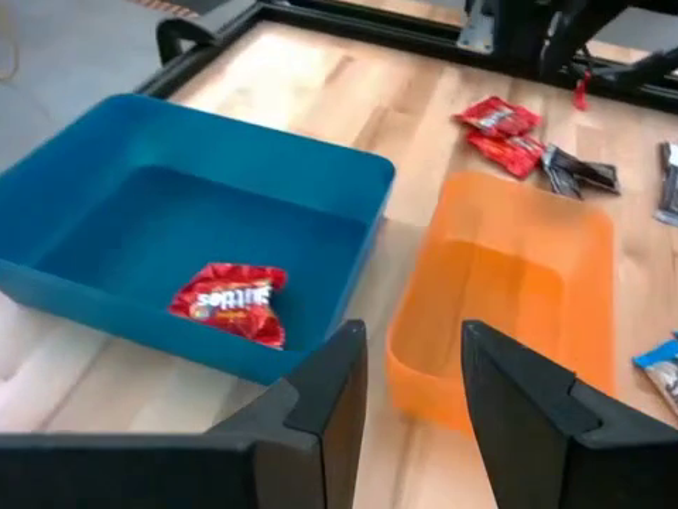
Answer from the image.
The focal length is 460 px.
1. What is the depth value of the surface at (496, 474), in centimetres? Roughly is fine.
8
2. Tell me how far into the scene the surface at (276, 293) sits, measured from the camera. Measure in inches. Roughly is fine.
14
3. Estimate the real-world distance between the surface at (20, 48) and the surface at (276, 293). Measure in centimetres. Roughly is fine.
268
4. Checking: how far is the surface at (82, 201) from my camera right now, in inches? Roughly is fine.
16
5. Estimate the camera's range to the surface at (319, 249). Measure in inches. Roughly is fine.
15
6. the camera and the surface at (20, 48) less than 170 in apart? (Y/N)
Y
